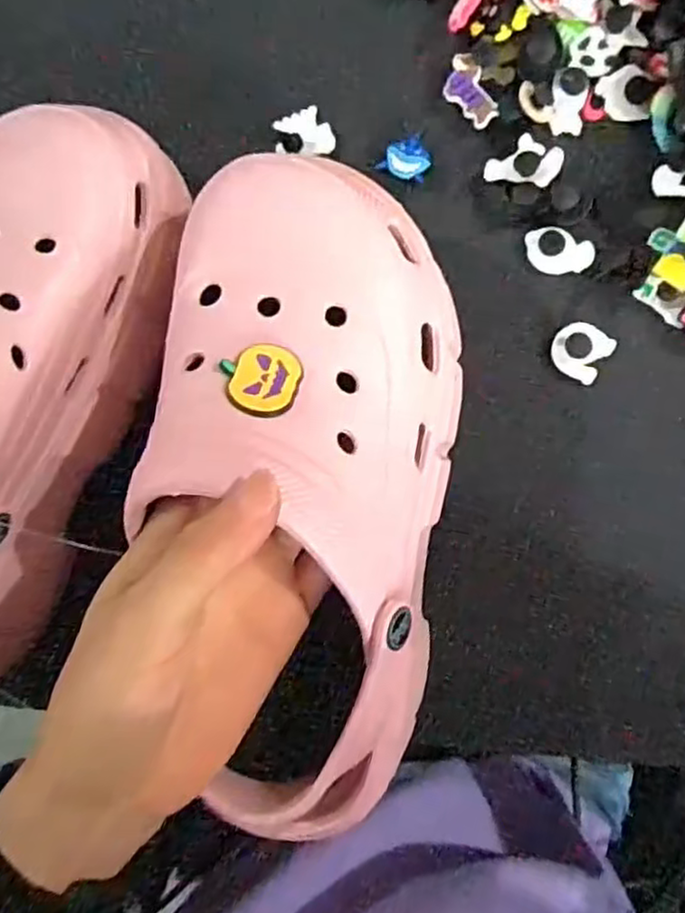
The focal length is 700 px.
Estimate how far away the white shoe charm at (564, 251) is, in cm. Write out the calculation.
Edges: (525, 251), (596, 251)
True span ≈ 3.2 cm
Apparent span = 596 - 525 = 71 px
Distance from the camera = focal length × true span / apparent span = 700 × 3.2 / 71 = 31.5 cm
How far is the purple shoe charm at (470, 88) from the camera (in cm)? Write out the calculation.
Edges: (451, 68), (498, 115)
True span ≈ 3.1 cm
Apparent span = √((498 - 451)² + (115 - 68)²) = 66 px
Distance from the camera = focal length × true span / apparent span = 700 × 3.1 / 66 = 32.9 cm
